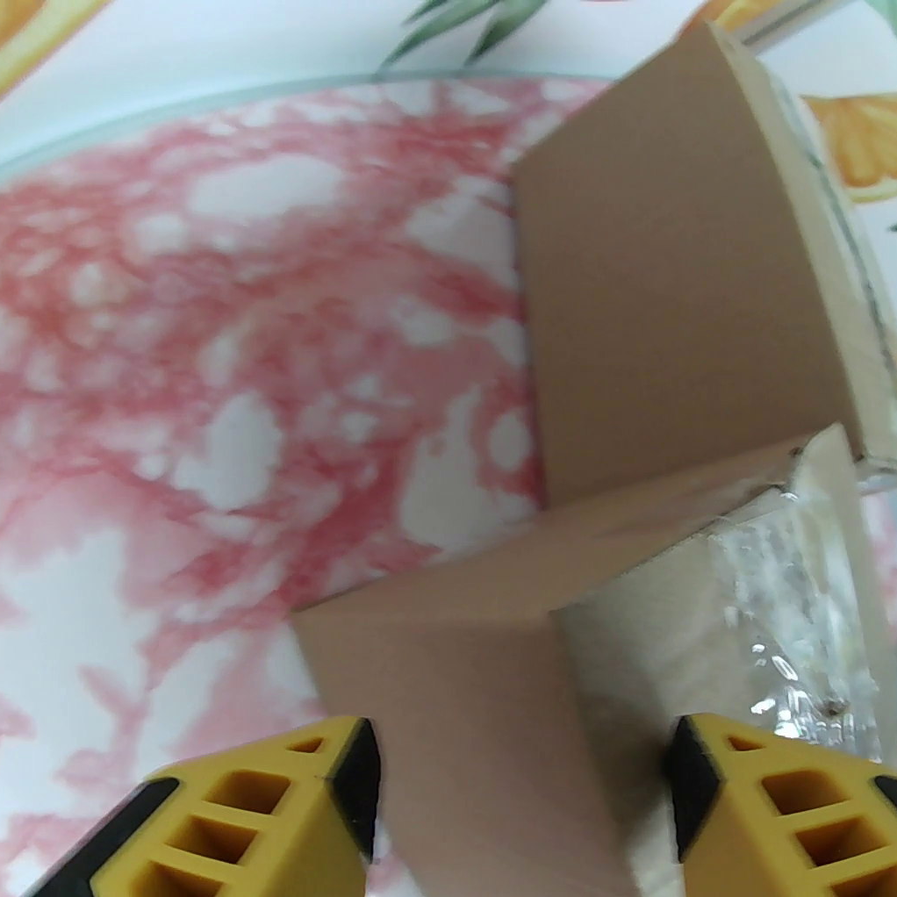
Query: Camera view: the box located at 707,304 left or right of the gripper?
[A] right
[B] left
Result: A
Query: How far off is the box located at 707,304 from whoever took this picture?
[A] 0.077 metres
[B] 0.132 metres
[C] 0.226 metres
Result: C
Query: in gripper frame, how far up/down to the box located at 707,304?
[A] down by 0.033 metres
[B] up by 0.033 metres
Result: B
